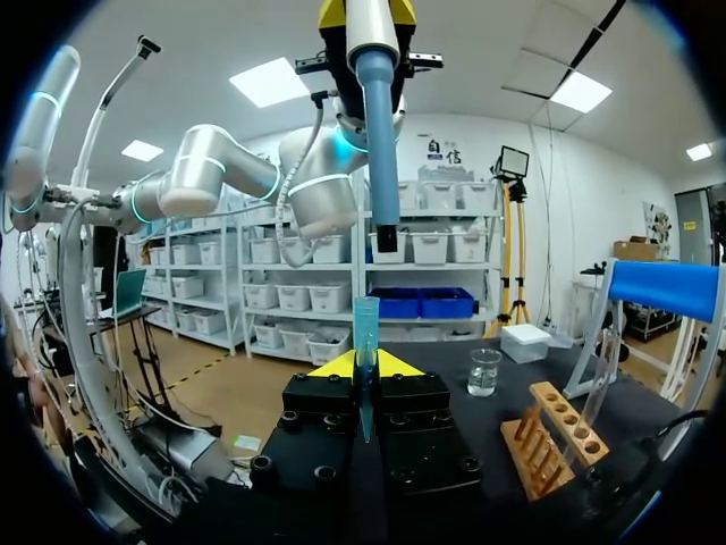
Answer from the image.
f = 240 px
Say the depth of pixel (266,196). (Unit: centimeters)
I'd say 57.2cm.
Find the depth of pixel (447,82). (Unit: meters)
Maybe 1.669m.
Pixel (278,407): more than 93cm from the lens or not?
Yes
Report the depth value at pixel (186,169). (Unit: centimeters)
Maybe 32.3cm.
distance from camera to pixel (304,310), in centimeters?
It's 204.3cm away.
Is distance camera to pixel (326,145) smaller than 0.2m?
No
